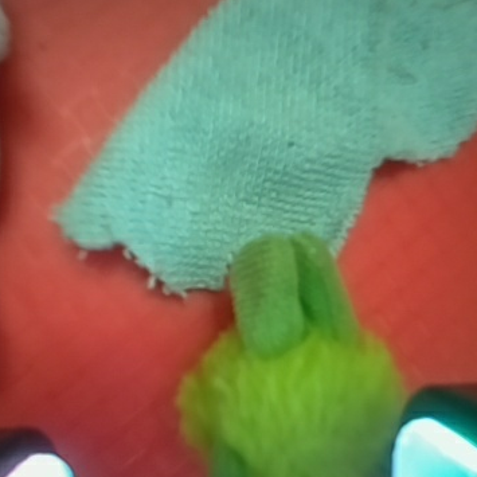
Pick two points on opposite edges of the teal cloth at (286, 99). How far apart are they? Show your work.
Actual span ≈ 5.2 cm
Endpoints: (205, 18), (368, 181)
Span in the image = √((368 - 205)² + (181 - 18)²) = 231 px
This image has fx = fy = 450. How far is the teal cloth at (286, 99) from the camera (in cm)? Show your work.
Distance = focal length × actual span / span in the image = 450 × 5.2 / 231 = 10.1 cm
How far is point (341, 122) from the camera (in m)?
0.099
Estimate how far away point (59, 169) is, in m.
0.100
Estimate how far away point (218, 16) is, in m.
0.097
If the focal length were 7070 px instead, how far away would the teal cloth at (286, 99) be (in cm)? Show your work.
Distance = focal length × actual span / span in the image = 7070 × 5.2 / 231 = 159.2 cm
